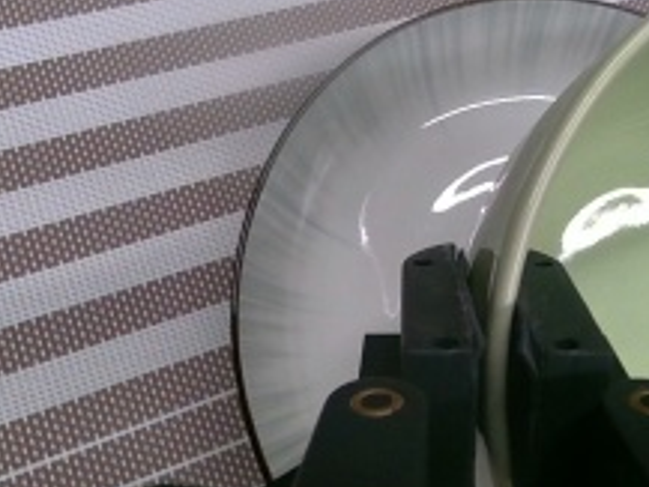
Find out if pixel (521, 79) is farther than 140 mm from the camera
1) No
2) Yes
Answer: 2
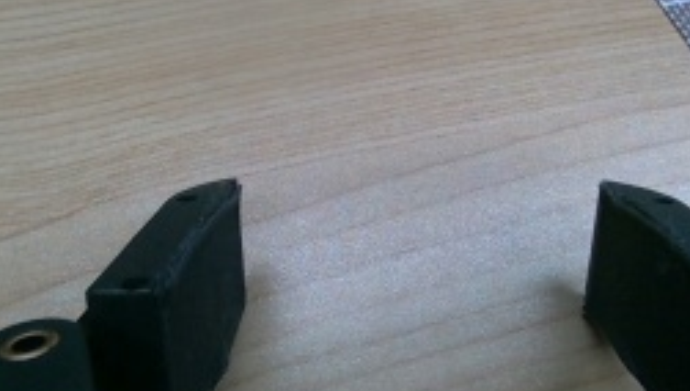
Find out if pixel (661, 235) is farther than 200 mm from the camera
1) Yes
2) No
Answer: 2
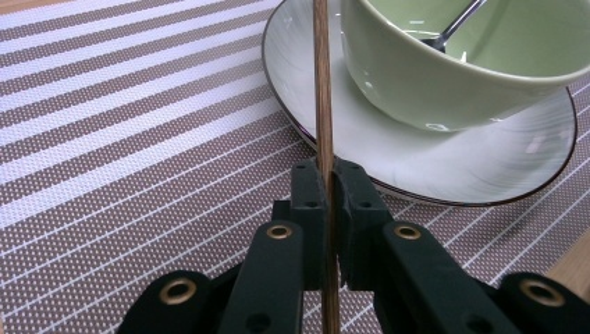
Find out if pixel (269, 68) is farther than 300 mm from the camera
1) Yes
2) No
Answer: 2
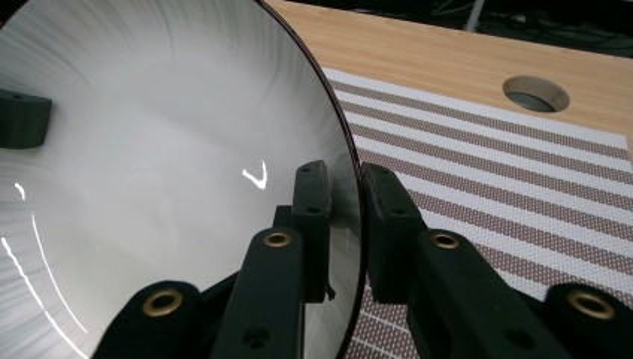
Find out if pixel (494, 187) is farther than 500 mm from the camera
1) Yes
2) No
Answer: 2
